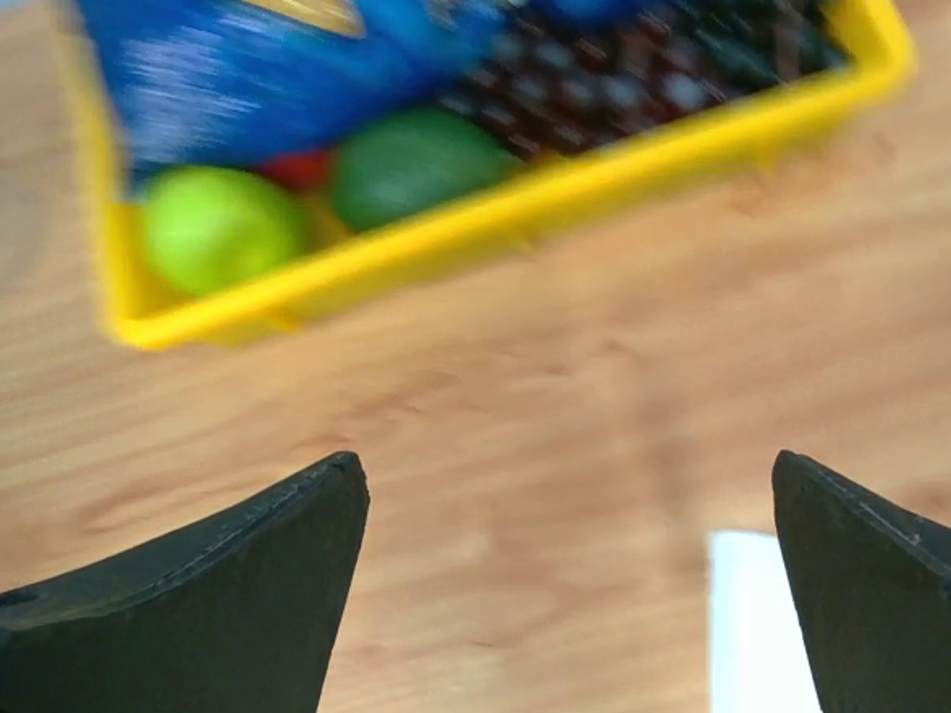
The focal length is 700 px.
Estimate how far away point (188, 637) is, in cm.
8.0
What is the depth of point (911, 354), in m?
0.32
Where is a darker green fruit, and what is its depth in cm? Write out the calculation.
Pixel: (419, 160)
Edges: (332, 191), (486, 134)
Span in pixels = √((486 - 332)² + (191 - 134)²) = 164 px
Actual span ≈ 7.7 cm
Distance from the camera = focal length × actual span / span in pixels = 700 × 7.7 / 164 = 32.9 cm
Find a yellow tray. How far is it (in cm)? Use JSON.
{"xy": [743, 133], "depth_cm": 29.3}
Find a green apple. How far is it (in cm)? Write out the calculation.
Pixel: (224, 222)
Edges: (143, 247), (291, 198)
Span in pixels = √((291 - 143)² + (247 - 198)²) = 156 px
Actual span ≈ 6.7 cm
Distance from the camera = focal length × actual span / span in pixels = 700 × 6.7 / 156 = 30.1 cm
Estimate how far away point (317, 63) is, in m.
0.29
